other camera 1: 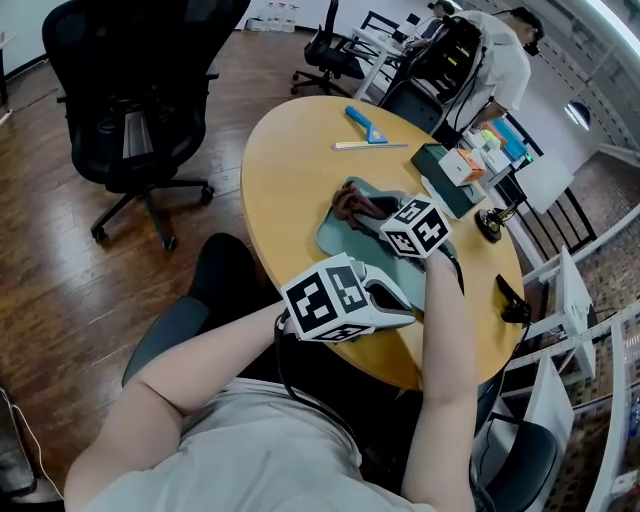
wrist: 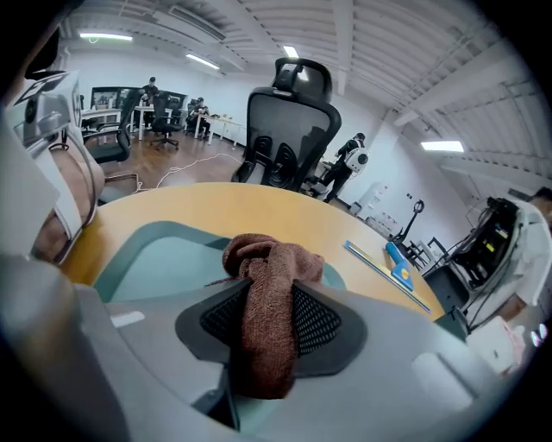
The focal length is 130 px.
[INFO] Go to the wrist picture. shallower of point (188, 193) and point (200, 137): point (188, 193)
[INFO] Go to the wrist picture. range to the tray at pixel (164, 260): 99 millimeters
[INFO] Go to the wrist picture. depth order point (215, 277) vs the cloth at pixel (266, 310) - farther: point (215, 277)
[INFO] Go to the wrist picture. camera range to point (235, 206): 210 millimeters
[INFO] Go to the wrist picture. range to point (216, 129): 3898 millimeters
